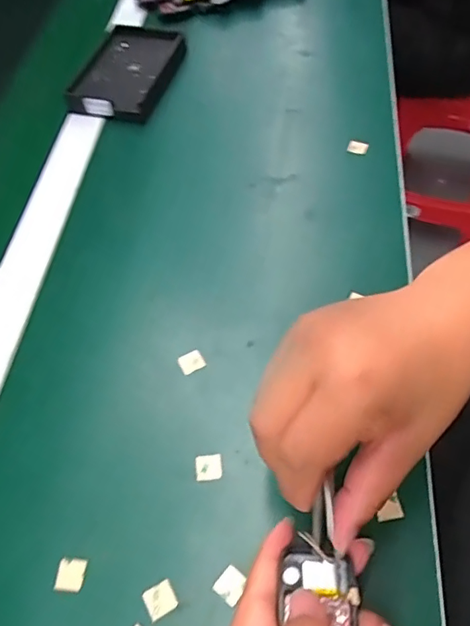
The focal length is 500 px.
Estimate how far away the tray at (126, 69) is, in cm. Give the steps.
Endpoints: (68, 110), (184, 37)
Real size ≈ 14.9 cm
Size in pixels = sqrt((184 - 68)^2 + (110 - 37)^2) = 137 px
Depth = focal length * real size / size in pixels = 500 * 14.9 / 137 = 54.4 cm
